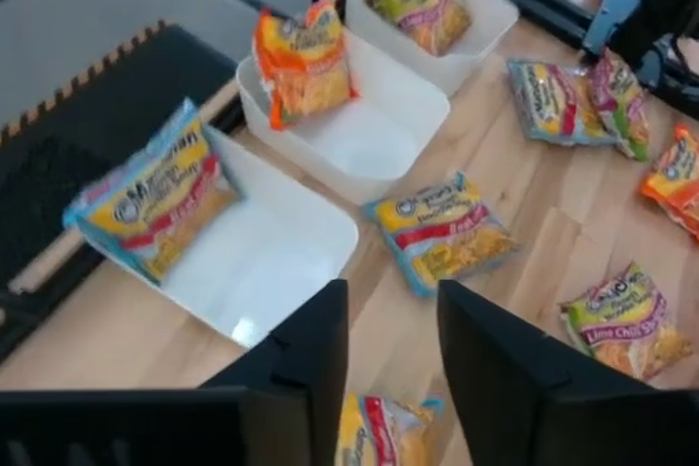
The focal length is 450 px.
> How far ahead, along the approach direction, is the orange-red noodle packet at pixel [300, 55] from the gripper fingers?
38.5 cm.
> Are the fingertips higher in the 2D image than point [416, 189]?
No.
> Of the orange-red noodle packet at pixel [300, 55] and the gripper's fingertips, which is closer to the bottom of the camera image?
The gripper's fingertips are nearer the bottom of the camera image than the orange-red noodle packet at pixel [300, 55].
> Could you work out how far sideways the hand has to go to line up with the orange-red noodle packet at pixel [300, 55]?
About 6.3 cm left.
